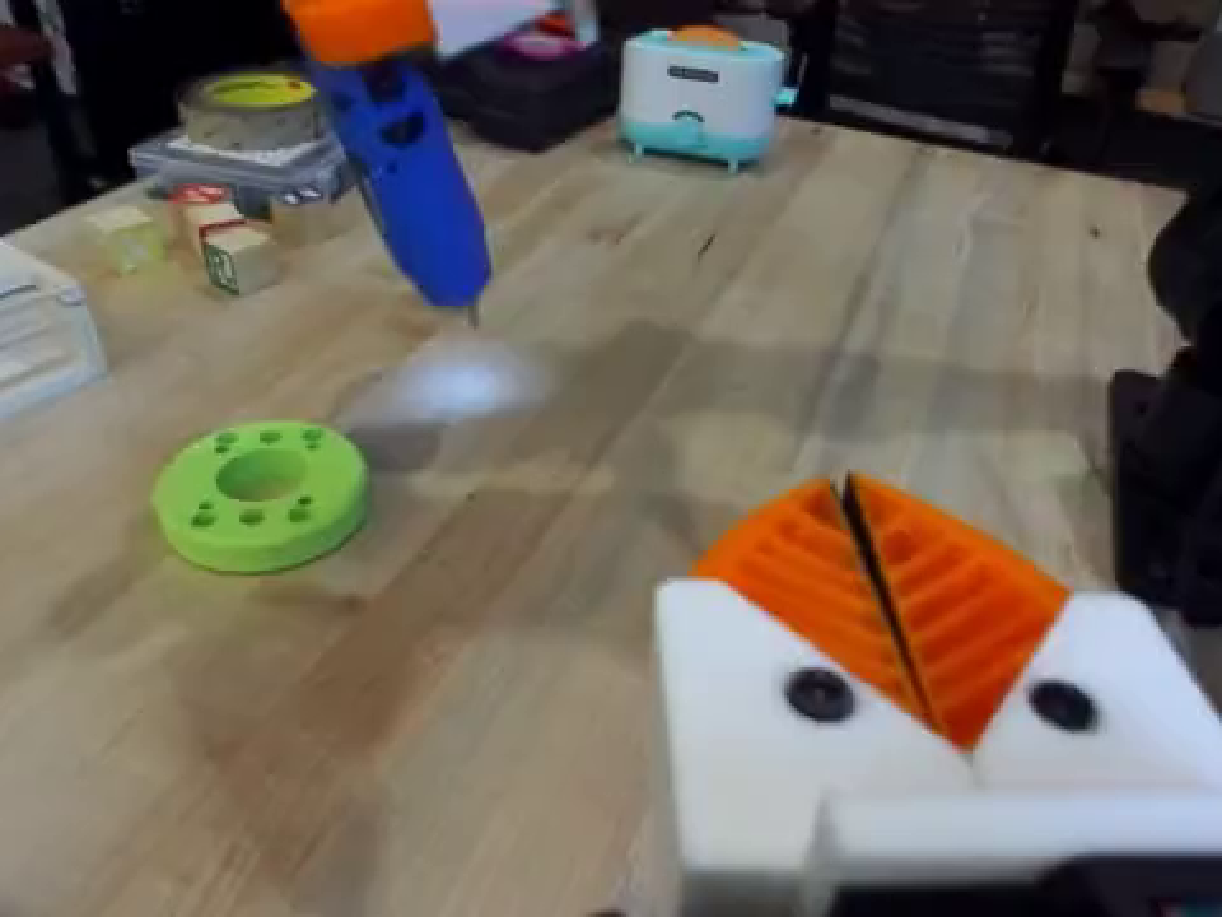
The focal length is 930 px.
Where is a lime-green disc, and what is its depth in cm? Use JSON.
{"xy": [263, 492], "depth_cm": 42.1}
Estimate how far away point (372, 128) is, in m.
0.310
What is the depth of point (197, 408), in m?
0.477
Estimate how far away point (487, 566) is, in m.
0.400
